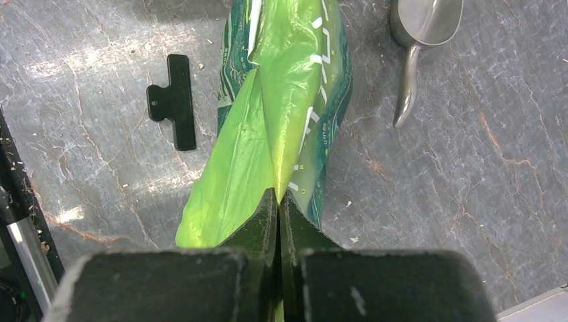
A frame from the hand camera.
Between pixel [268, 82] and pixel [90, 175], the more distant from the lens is pixel [90, 175].
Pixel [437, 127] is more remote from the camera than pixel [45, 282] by 7 cm.
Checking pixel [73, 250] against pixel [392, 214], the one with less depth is pixel [73, 250].
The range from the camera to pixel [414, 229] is 38 cm.
